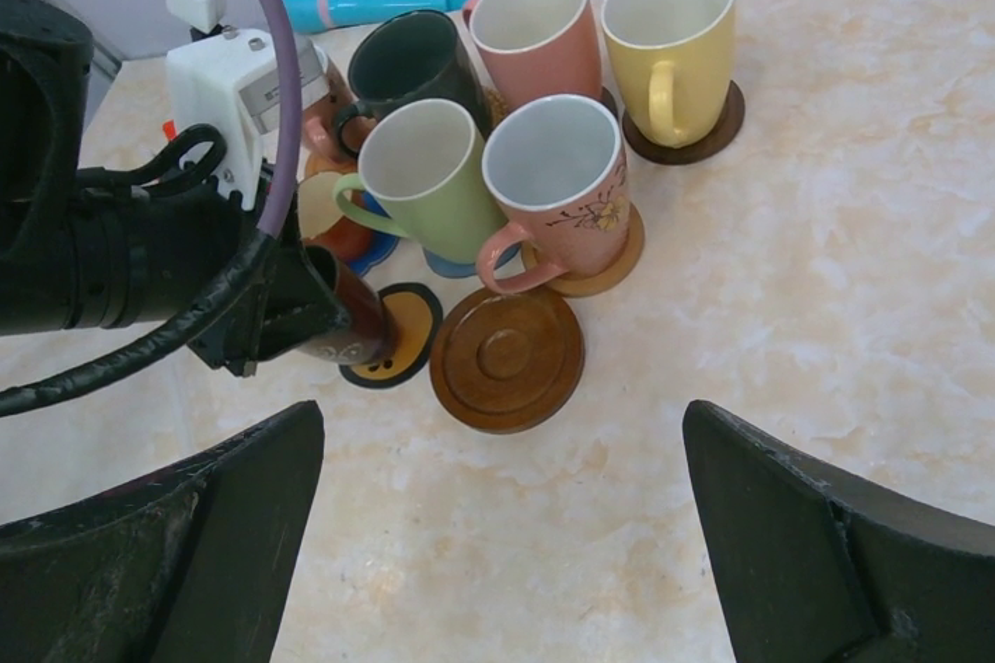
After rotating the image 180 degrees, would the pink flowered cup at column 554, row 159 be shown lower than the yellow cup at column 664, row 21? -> no
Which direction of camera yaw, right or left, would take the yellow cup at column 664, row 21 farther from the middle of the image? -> left
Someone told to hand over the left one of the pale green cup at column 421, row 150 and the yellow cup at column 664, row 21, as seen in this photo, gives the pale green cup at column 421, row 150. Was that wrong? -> no
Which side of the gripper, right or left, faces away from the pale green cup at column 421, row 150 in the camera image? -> right
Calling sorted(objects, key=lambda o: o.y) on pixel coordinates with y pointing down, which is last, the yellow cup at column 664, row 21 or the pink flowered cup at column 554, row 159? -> the pink flowered cup
